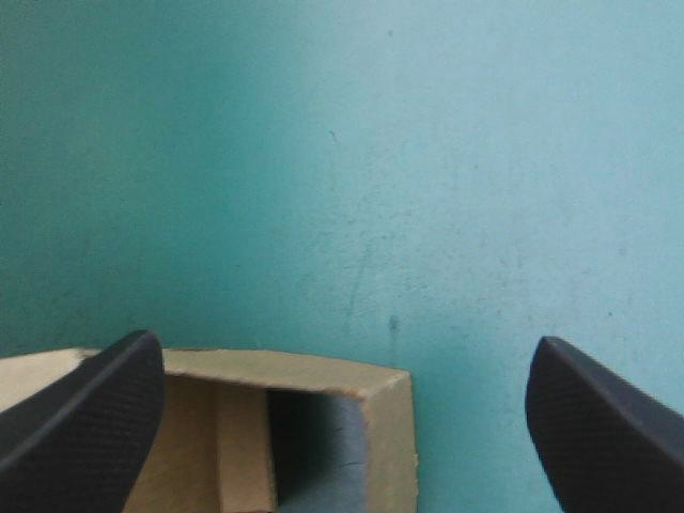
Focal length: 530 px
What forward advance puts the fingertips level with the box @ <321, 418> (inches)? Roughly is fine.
7
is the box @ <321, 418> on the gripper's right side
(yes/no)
No.
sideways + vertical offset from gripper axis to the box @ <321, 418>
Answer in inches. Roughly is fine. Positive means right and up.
[-1, -6]
